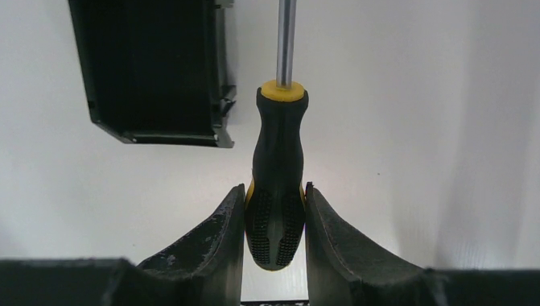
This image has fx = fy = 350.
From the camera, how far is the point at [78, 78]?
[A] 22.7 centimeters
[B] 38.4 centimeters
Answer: B
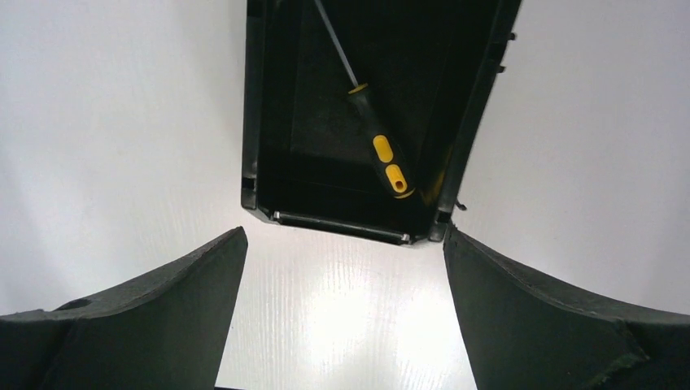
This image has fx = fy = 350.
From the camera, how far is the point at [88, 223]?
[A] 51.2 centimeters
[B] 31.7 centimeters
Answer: B
